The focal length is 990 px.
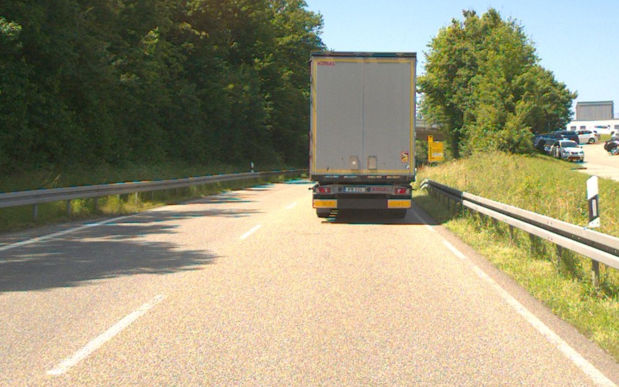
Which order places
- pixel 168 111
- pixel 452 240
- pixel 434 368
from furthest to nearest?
pixel 168 111
pixel 452 240
pixel 434 368

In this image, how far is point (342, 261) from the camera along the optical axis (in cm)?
1489

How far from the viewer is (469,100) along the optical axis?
235ft

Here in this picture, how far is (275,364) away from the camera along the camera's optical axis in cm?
743

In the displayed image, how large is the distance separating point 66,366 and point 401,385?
2.49 metres

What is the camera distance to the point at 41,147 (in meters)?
39.6

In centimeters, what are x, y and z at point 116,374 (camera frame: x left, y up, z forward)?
(138, -123, 721)

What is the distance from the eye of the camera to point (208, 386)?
6.74m

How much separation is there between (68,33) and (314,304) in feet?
91.5

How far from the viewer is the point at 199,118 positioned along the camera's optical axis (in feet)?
206

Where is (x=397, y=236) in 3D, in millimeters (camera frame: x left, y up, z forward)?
(-1771, -820, 19786)

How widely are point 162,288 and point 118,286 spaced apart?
0.63 meters

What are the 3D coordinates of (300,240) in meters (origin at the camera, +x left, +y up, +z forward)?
(0.17, -0.85, 18.77)

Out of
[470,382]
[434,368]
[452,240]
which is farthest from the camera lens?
[452,240]

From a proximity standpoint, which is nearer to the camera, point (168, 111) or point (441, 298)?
point (441, 298)

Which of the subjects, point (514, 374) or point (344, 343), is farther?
point (344, 343)

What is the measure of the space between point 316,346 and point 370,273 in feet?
17.1

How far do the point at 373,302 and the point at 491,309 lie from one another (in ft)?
4.28

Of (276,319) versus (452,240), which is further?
(452,240)

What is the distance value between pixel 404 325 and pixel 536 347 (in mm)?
1429

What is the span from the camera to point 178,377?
710cm

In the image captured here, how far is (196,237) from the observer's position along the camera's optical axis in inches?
774

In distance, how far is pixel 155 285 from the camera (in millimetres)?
12133
